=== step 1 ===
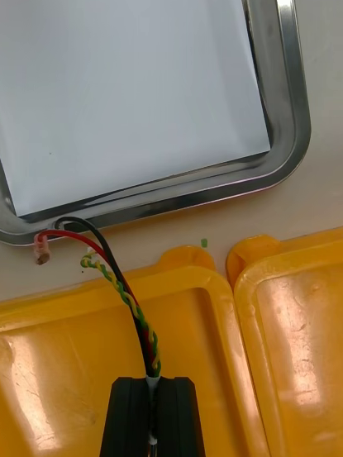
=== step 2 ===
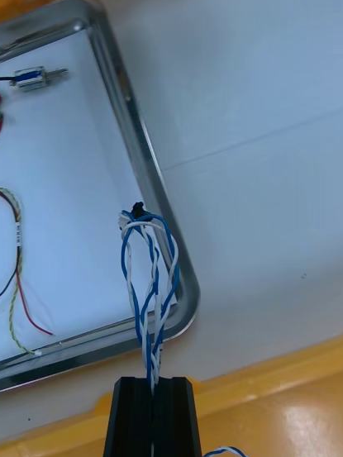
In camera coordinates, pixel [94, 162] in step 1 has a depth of 25.9 centimetres.
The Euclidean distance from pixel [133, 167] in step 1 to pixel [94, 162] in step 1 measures 3.2 centimetres.
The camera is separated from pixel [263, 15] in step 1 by 22.1 centimetres.
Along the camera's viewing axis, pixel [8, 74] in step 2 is 33.4 centimetres out.
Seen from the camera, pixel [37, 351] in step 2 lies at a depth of 30.7 centimetres.
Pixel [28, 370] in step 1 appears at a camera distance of 31.4 centimetres.
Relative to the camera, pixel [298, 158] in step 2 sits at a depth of 32.3 centimetres.
